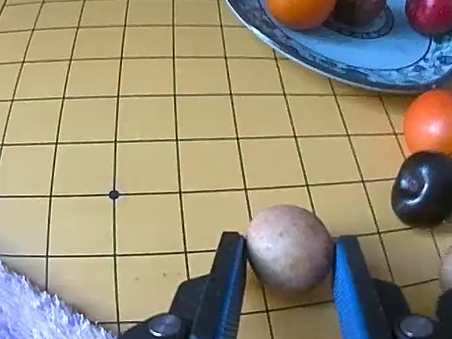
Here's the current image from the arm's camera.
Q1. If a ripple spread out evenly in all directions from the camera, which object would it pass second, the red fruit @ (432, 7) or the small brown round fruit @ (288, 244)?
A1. The red fruit.

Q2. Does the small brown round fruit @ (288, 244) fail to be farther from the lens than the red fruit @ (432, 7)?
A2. Yes.

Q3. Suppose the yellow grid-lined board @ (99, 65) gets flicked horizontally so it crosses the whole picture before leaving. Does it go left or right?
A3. Right.

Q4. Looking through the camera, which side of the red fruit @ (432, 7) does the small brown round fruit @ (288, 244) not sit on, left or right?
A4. Right.

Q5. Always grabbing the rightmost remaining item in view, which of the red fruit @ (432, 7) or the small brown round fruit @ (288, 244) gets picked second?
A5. The small brown round fruit.

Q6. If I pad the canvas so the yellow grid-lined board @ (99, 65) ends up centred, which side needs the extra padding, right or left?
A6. Left.

